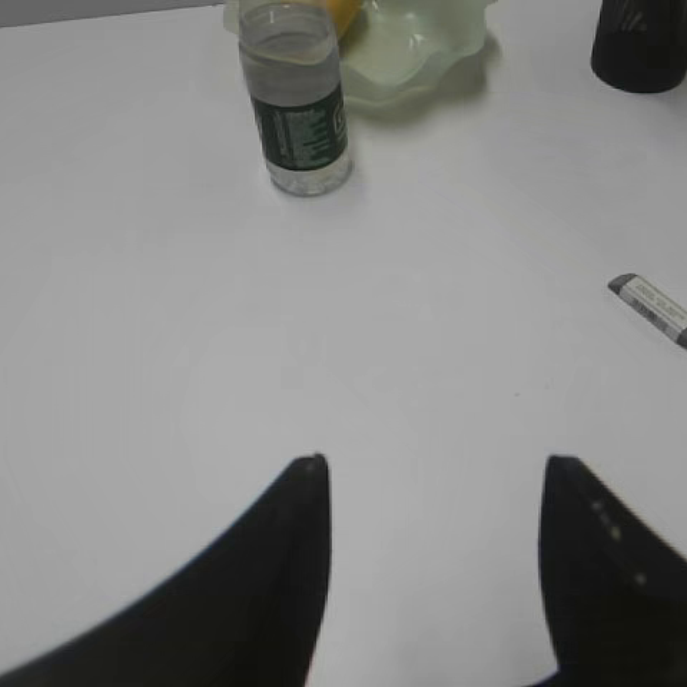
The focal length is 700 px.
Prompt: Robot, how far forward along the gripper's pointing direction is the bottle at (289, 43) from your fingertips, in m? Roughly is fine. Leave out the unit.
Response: 0.34

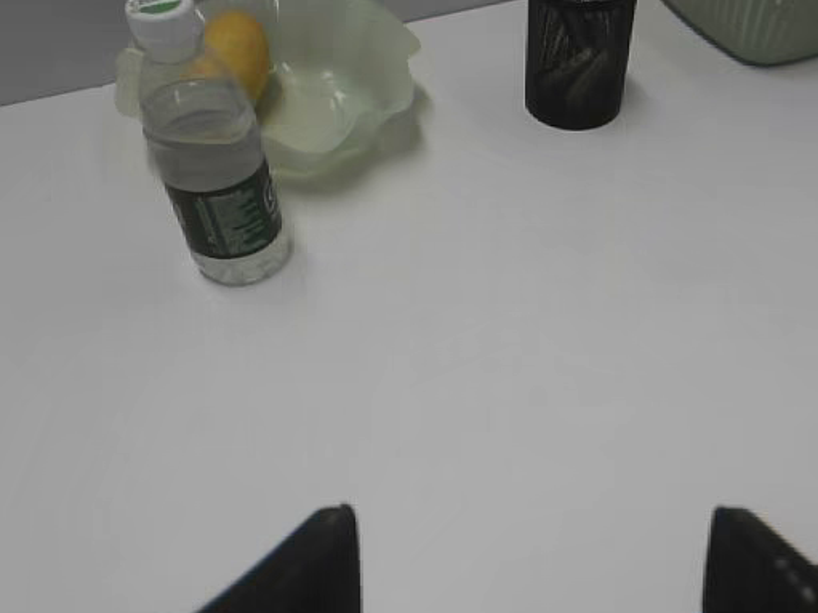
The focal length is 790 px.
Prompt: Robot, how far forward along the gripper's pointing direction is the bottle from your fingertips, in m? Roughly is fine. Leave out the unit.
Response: 0.33

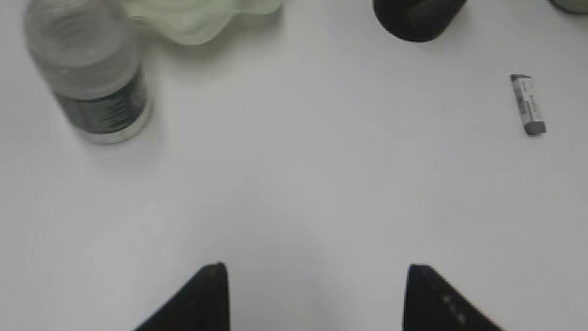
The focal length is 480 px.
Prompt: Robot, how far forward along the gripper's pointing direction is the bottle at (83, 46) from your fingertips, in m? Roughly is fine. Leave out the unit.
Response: 0.17

